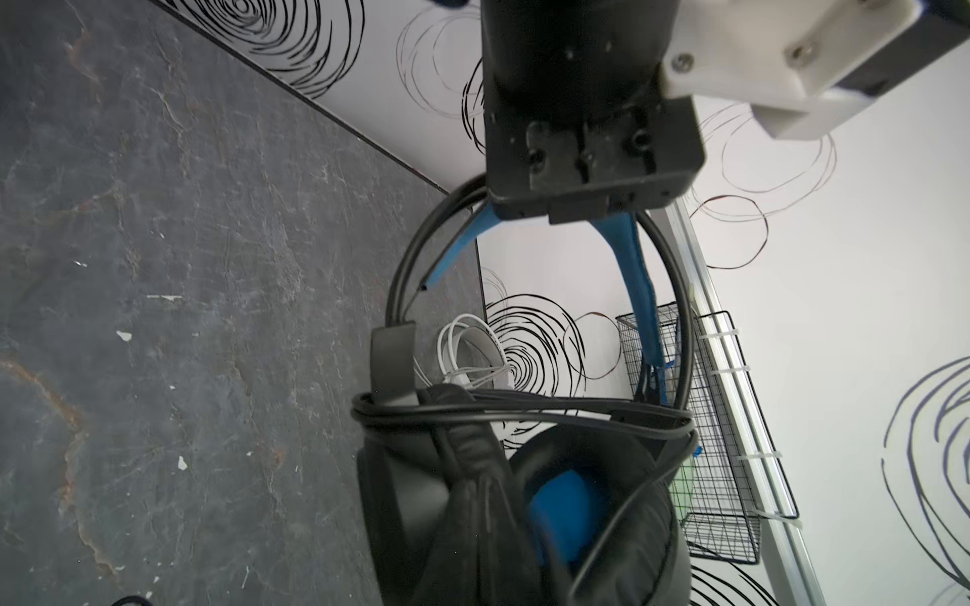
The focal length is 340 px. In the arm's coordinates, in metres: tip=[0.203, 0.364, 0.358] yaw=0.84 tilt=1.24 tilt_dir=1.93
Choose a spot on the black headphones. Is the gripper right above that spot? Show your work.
Black headphones: pixel (459, 541)
Spot straight below the gripper: (128, 509)
Offset right in the picture: about -0.020 m, after correcting for the viewing angle (in raw pixels, the point is right of the landing spot)
Offset up in the picture: about -0.009 m
Picture right, in the arm's axes = (cos(yaw), sin(yaw)) = (cos(0.84), sin(0.84)) = (0.667, 0.745)
Picture up, in the arm's axes = (-sin(yaw), cos(yaw)) = (-0.745, 0.667)
Move = offset right * picture right + offset up * picture up = -0.020 * (0.667, 0.745) + (-0.009) * (-0.745, 0.667) = (-0.007, -0.021) m
Goal = tip + move = (0.203, 0.364) + (-0.007, -0.021) = (0.196, 0.343) m
Length of the move = sqrt((-0.007)^2 + (-0.021)^2) = 0.022 m
Lined up (within 0.02 m)? 0.022 >= 0.02, so no
